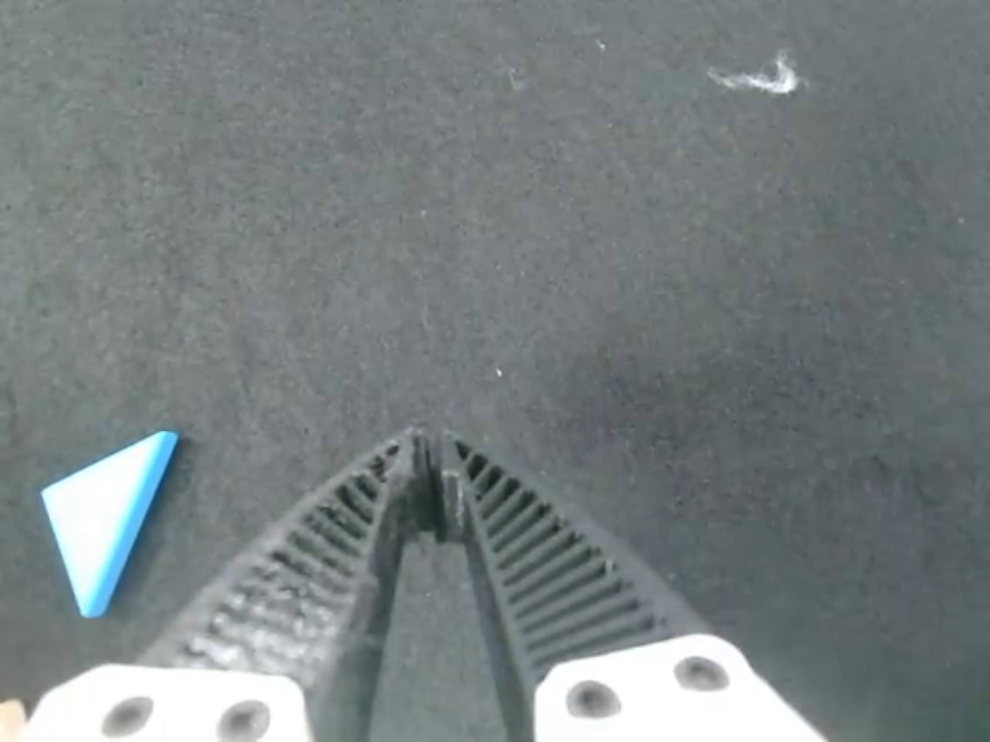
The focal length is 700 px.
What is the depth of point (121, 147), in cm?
20.3
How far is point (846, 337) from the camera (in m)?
0.178
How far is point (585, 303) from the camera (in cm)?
18.4
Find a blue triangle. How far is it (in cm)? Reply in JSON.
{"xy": [107, 517], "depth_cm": 17.3}
